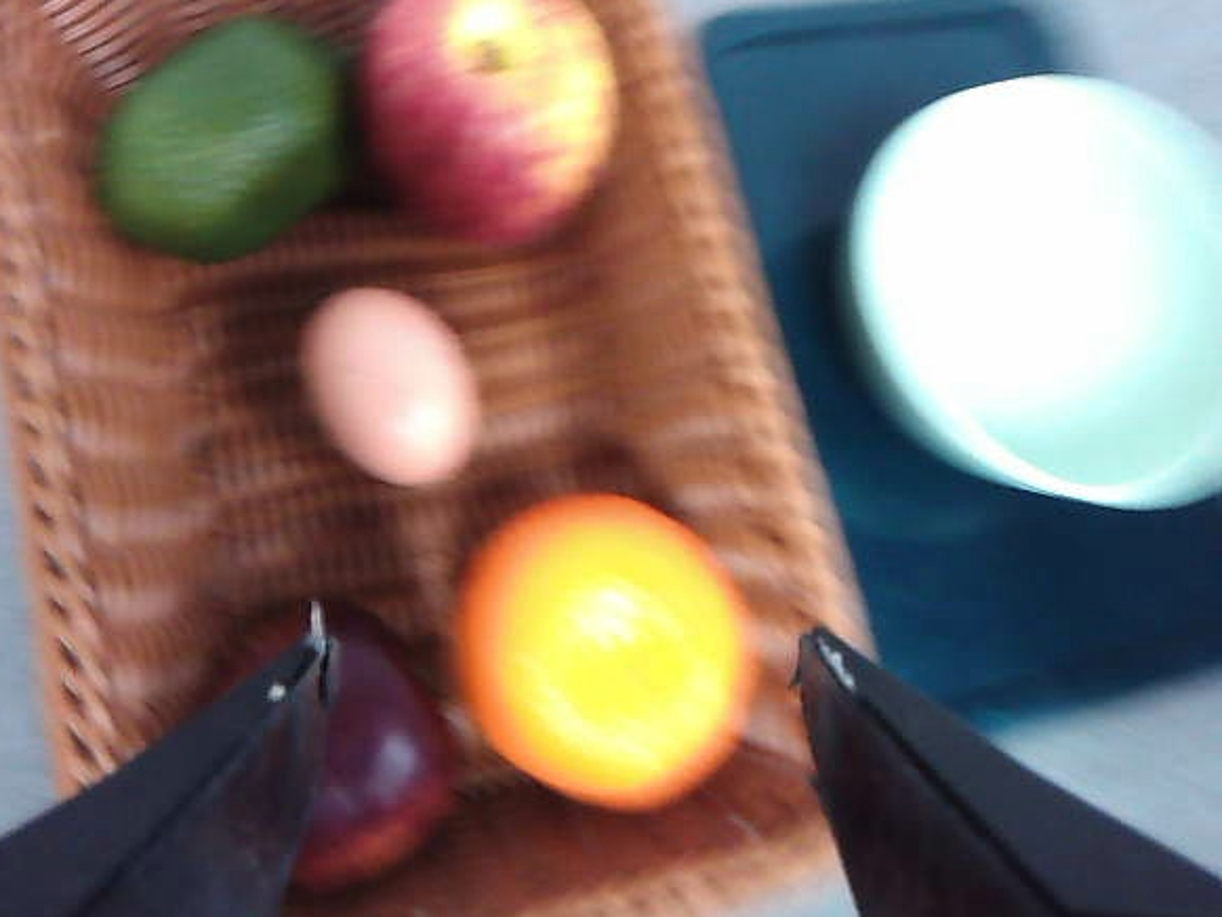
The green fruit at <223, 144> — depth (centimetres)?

Around 25.8 centimetres

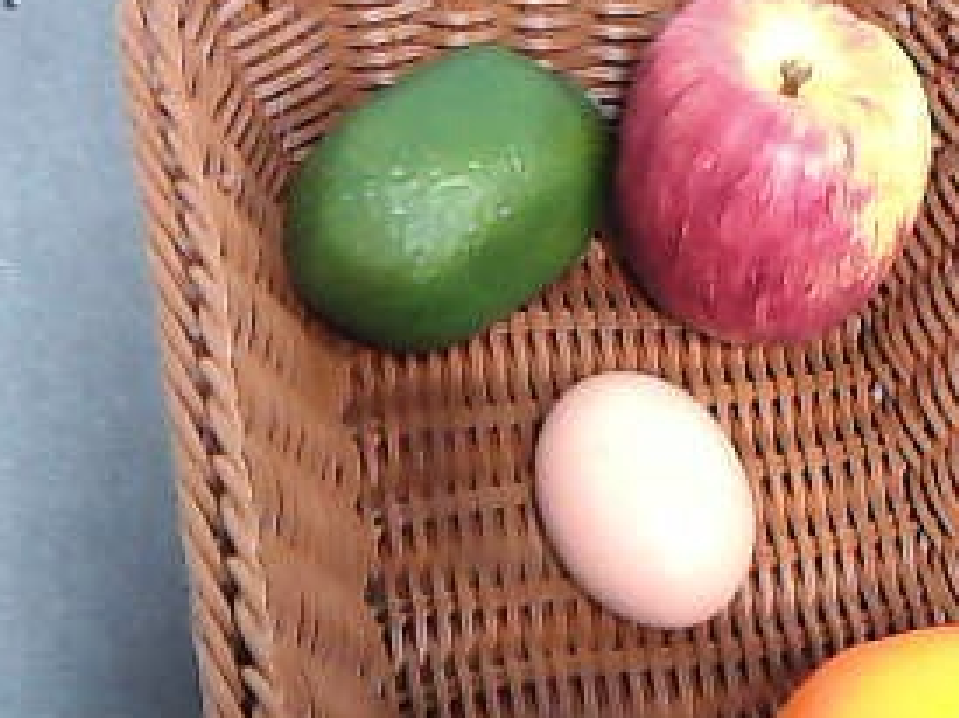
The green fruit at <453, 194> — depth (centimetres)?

Around 33.6 centimetres

